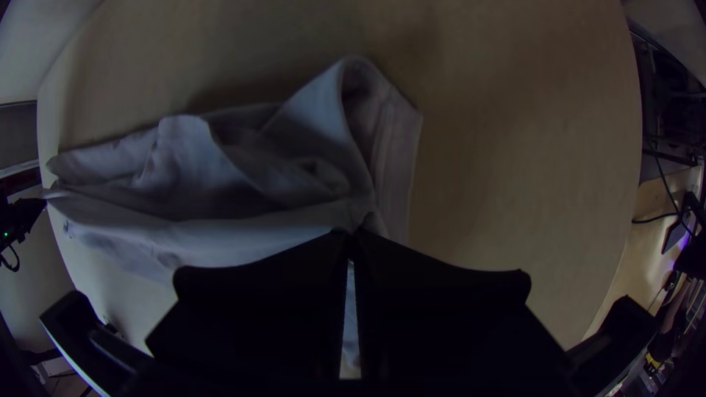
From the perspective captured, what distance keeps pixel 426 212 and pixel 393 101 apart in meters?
0.076

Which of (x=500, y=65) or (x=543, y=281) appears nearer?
(x=500, y=65)

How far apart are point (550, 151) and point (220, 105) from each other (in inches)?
9.66

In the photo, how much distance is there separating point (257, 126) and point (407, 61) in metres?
0.102

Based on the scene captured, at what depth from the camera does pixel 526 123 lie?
143mm

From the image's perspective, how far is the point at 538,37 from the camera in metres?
0.129

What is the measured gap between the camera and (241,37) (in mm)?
152

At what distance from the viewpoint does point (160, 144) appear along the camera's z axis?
145mm

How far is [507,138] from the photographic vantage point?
14.7cm

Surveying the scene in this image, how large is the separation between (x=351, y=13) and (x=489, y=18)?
0.311 feet

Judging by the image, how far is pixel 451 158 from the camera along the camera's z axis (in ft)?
0.507

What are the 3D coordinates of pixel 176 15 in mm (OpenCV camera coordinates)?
(-155, -134, 152)

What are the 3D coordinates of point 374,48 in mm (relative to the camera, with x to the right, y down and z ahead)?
(14, -75, 146)

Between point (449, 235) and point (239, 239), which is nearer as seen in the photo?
point (239, 239)

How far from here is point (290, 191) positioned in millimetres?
137

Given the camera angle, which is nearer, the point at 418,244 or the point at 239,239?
the point at 239,239

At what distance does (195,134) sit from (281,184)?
6.8cm

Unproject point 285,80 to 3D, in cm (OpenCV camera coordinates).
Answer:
(-4.3, -5.7, 15.5)

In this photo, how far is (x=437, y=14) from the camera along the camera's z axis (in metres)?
0.137

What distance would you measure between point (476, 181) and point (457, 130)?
0.122 feet

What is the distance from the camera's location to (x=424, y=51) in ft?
0.469
